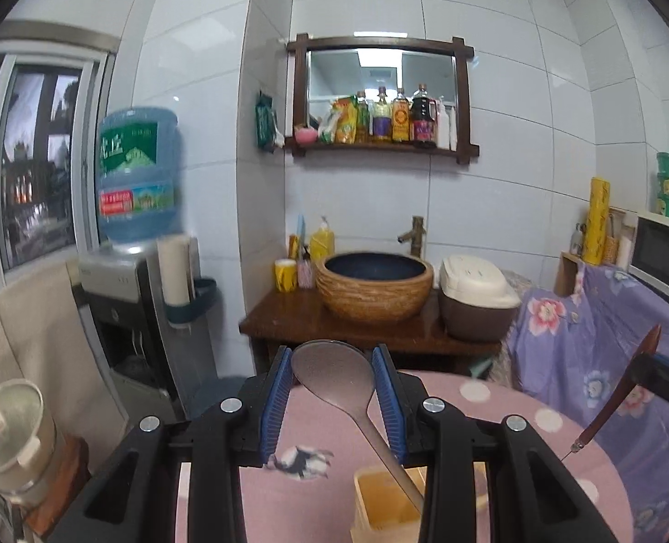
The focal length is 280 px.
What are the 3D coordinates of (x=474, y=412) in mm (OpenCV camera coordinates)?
(275, 273, 448)

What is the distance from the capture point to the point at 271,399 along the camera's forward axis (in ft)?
0.27

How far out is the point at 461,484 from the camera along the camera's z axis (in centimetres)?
4.5

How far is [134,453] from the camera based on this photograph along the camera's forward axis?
0.05 m

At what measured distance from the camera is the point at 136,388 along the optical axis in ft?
2.29

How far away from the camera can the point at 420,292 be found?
781 mm

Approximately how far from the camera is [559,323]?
613 mm

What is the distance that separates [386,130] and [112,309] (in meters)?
1.08

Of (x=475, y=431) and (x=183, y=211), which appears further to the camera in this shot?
(x=183, y=211)

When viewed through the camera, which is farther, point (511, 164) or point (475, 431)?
point (511, 164)

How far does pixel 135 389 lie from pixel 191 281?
0.47 meters

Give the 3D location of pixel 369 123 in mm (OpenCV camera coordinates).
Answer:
(130, -555, 939)

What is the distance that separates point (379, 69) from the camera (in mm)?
926

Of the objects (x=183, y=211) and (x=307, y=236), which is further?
(x=307, y=236)

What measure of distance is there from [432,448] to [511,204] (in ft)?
3.99

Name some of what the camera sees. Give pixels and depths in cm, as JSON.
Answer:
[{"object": "rice paddle", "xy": [333, 372], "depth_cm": 11.4}, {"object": "holder", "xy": [384, 518], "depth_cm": 23.4}]

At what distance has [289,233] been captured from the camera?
1177mm

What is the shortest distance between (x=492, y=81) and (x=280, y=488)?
4.740ft
